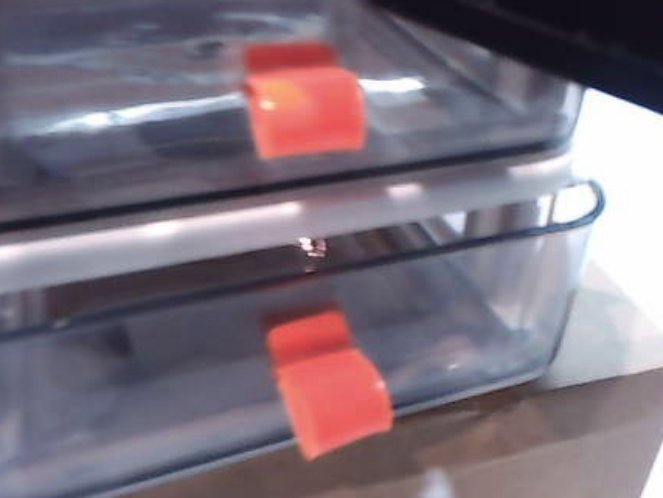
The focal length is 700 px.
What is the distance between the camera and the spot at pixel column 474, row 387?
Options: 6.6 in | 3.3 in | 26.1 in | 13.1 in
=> 6.6 in
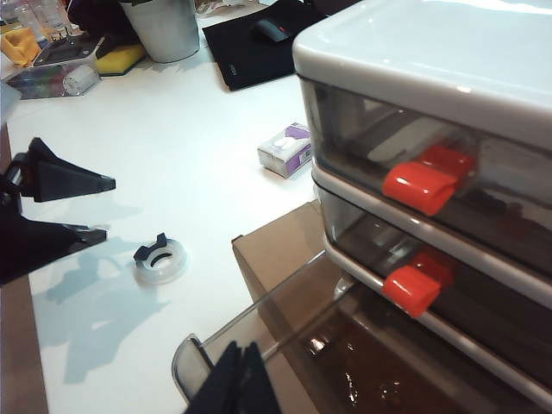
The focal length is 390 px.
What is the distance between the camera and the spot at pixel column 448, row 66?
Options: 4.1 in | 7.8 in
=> 4.1 in
